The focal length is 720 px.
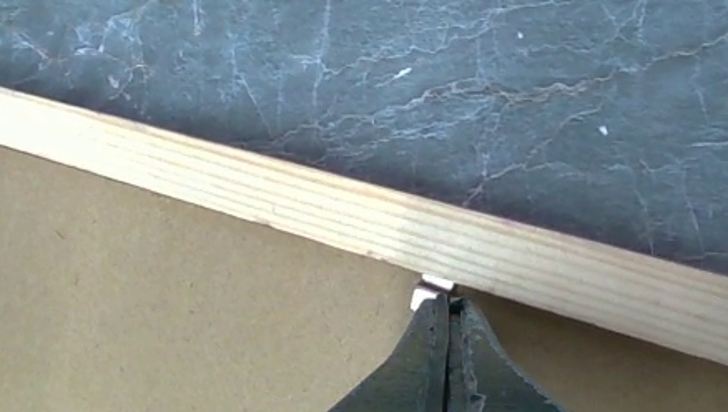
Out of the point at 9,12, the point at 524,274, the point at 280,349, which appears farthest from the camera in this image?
the point at 9,12

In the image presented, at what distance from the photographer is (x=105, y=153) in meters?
0.19

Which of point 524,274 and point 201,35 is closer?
point 524,274

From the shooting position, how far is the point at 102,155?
0.19m

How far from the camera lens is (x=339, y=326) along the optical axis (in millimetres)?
170

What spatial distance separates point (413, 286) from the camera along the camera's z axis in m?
0.16

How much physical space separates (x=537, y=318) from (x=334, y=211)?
5.1cm

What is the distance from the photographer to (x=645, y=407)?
0.14 m

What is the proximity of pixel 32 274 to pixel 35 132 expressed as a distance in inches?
1.63

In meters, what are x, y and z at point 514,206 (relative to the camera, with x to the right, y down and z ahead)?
(0.034, 0.000, 0.159)

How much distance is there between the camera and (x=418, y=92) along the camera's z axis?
172 millimetres

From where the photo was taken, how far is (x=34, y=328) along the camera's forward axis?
215 mm

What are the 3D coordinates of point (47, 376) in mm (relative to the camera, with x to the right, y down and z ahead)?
(-88, 48, 212)

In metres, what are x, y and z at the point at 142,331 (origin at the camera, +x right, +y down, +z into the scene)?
(-0.058, 0.033, 0.197)

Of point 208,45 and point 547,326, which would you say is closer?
point 547,326

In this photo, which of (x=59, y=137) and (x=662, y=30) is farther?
(x=59, y=137)

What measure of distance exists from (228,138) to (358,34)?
0.05 meters

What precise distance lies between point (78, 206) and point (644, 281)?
152 millimetres

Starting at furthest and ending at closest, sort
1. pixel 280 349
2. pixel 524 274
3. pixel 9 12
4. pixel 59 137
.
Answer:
pixel 9 12 → pixel 59 137 → pixel 280 349 → pixel 524 274

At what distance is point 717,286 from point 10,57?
217 millimetres

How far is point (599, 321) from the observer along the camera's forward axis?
137 mm

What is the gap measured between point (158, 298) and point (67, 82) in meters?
0.08

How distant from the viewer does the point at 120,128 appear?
7.58 inches
